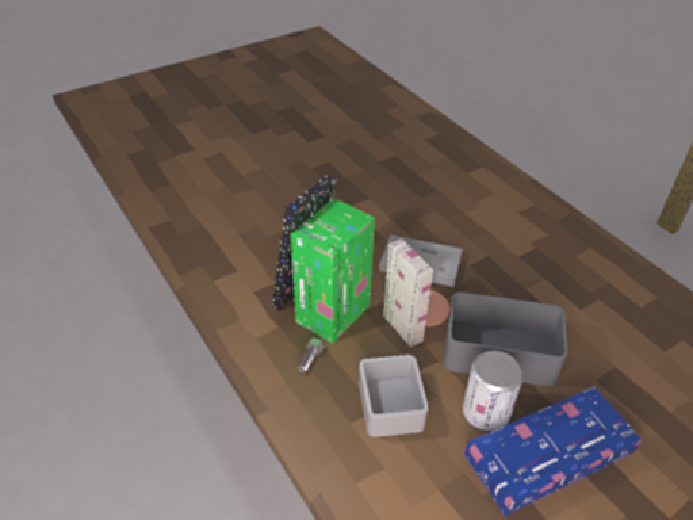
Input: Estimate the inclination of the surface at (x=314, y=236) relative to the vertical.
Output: 89°
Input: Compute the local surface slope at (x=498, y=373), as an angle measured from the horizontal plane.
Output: 0°
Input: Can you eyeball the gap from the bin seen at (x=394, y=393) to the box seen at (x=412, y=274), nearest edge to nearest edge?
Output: 2 inches
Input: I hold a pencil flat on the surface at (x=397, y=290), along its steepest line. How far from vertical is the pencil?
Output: 0°
